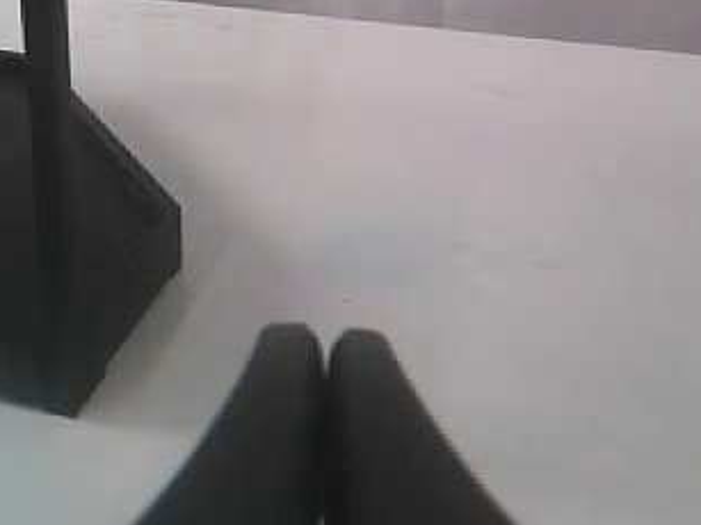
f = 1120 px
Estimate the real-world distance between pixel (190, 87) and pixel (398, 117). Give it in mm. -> 117 millimetres.
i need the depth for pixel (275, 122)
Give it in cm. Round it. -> 58 centimetres.
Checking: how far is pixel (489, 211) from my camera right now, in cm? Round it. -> 52 centimetres.
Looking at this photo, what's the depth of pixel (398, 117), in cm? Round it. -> 60 centimetres.
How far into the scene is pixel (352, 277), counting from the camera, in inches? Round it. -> 18 inches.
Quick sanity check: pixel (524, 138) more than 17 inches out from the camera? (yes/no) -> Yes.
